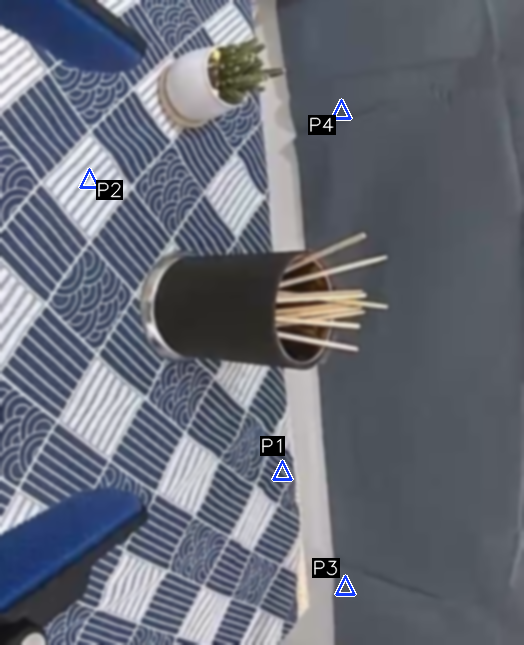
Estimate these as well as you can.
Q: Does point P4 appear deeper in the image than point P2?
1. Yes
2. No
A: 1. Yes
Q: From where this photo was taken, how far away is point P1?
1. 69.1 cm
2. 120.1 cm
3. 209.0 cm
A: 1. 69.1 cm
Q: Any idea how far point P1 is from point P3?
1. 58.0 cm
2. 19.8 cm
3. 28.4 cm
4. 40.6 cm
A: 3. 28.4 cm
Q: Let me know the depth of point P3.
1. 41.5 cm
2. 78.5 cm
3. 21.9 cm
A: 2. 78.5 cm
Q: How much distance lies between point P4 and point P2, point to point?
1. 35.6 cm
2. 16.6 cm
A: 1. 35.6 cm
